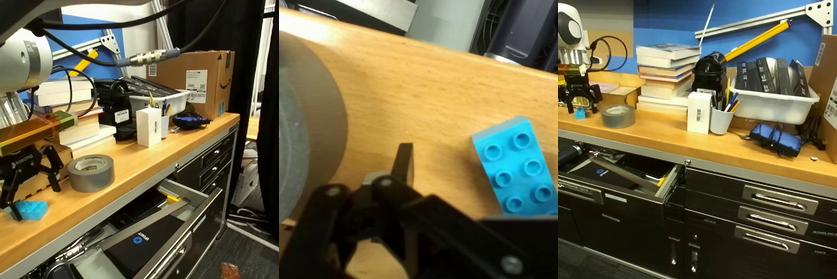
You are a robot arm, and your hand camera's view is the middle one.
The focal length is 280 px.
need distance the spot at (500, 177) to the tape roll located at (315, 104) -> About 10.9 centimeters apart.
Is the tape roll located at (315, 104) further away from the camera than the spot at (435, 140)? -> no
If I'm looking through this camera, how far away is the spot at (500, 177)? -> I'd say 16.5 centimeters.
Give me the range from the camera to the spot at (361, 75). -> Looks like 17.6 centimeters.
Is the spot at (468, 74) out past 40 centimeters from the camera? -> no
